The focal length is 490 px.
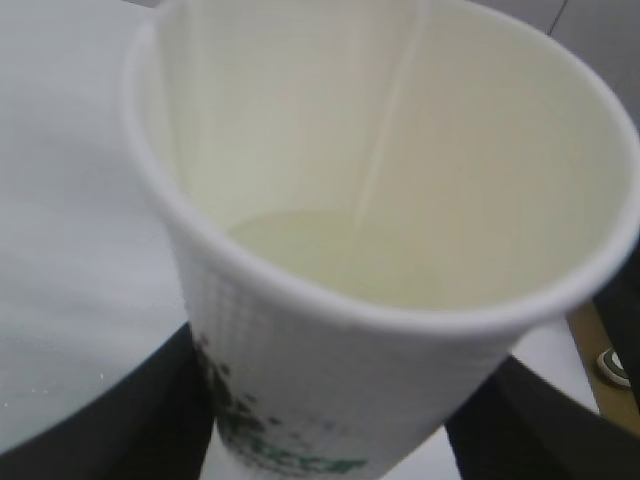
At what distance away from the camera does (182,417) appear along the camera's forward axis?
93 mm

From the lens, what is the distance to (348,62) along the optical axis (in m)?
0.109

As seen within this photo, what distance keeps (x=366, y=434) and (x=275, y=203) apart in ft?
0.215

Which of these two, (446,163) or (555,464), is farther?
(446,163)

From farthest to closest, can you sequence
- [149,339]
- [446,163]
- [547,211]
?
[149,339], [446,163], [547,211]

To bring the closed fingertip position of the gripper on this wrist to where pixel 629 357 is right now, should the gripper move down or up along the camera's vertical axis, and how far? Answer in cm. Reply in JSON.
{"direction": "down", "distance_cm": 3.9}

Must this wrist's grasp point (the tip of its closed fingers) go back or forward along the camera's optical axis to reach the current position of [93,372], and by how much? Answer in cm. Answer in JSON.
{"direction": "forward", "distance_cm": 8.9}

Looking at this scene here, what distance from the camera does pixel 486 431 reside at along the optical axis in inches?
3.61

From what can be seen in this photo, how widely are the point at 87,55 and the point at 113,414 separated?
1.342ft

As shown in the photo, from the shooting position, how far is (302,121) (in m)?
0.117

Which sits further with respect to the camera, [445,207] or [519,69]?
[445,207]

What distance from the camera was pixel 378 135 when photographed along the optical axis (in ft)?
0.391

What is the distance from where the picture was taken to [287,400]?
7.5 centimetres

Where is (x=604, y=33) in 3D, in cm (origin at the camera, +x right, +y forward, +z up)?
(43.6, 76.2, 29.2)

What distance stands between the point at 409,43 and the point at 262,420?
0.262 ft

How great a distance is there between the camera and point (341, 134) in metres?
0.120

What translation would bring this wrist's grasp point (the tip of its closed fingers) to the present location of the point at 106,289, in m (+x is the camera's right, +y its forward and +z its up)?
(-0.107, 0.122, 0.000)

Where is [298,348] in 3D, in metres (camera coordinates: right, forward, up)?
(-0.003, 0.063, -0.016)

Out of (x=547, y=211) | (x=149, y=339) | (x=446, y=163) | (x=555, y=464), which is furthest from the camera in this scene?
(x=149, y=339)

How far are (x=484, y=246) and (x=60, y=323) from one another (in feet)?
0.644

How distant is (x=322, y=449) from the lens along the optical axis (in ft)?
0.284

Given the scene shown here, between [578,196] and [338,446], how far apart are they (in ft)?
0.191

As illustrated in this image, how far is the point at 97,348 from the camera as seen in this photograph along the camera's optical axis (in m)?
0.218

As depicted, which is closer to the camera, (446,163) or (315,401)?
(315,401)

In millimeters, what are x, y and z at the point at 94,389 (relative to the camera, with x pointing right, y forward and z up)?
(-93, 204, -68)

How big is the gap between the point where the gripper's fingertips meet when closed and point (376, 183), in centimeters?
4.5
